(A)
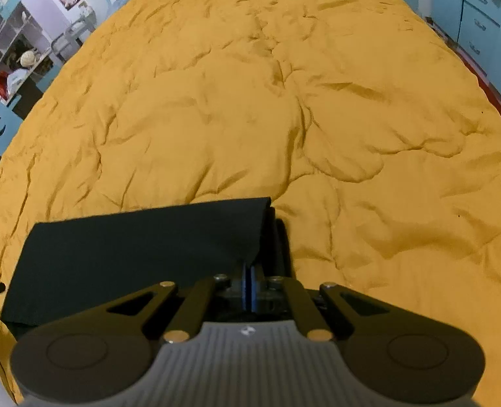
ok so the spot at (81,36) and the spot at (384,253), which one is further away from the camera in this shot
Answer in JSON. {"value": "spot at (81,36)"}
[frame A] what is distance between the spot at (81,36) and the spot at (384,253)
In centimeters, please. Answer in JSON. {"value_cm": 218.4}
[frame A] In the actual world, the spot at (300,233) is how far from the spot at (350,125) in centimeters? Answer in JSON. {"value_cm": 12.4}
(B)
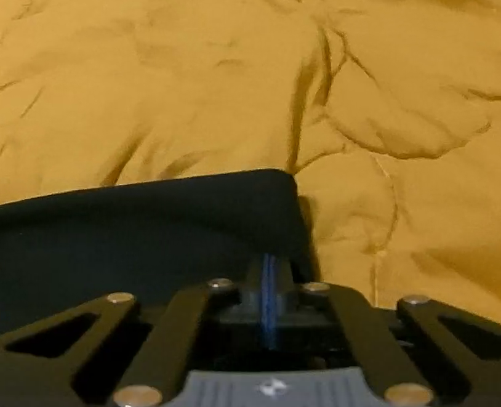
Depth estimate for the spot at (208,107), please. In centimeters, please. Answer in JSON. {"value_cm": 23.2}
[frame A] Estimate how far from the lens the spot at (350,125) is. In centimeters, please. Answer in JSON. {"value_cm": 22.6}
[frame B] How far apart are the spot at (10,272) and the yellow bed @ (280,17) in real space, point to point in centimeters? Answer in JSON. {"value_cm": 21.2}
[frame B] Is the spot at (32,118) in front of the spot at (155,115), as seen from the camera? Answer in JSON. {"value": false}
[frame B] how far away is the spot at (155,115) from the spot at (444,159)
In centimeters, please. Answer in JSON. {"value_cm": 15.0}
